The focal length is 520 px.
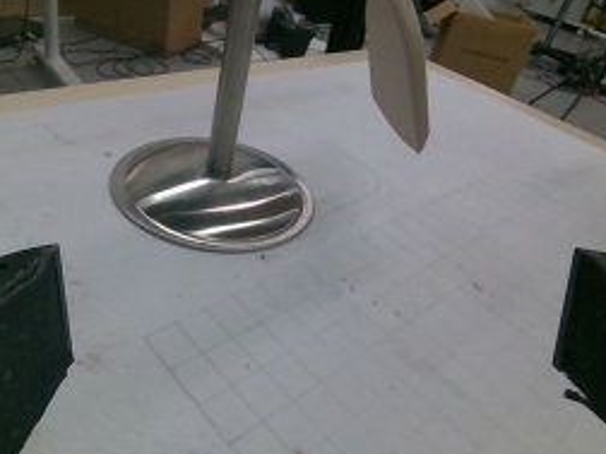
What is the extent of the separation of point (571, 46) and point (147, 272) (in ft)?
13.283

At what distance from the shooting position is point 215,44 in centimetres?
255.7

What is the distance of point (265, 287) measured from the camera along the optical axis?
31.6 centimetres

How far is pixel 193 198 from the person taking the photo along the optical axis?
36.3 cm

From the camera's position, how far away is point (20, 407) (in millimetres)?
67

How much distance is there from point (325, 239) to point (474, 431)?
0.156 m

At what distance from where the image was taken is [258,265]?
1.084ft

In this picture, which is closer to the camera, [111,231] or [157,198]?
[111,231]

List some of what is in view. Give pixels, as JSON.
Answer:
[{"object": "blade", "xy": [397, 54]}]

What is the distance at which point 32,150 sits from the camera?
37.7 centimetres

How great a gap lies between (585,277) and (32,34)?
2437 mm

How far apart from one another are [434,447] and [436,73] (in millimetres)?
607

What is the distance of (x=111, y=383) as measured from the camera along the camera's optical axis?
0.237 metres

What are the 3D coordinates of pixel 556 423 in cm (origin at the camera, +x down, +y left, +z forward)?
(10.4, -13.3, 28.2)

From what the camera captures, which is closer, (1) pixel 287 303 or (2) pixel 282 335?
(2) pixel 282 335

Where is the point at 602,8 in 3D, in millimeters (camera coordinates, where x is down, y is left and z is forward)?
(-1475, -2008, 3718)

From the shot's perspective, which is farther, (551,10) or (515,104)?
(551,10)

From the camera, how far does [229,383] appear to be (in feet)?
0.831
